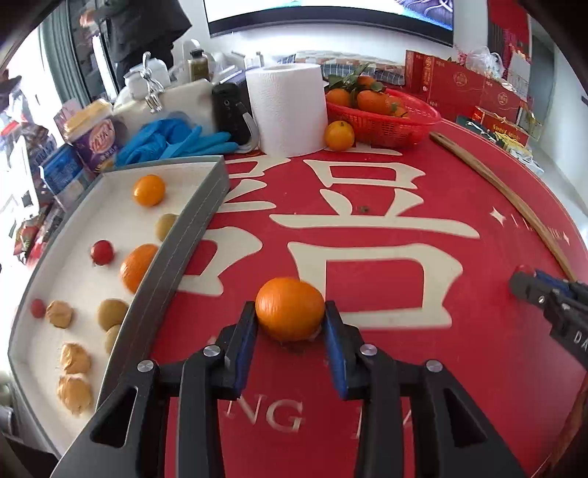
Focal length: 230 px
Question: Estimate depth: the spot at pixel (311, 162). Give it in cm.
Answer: Approximately 22.5 cm.

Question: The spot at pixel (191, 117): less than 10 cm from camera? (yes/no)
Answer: No.

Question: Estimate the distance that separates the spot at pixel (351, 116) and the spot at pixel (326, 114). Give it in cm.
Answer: I get 2.8 cm.

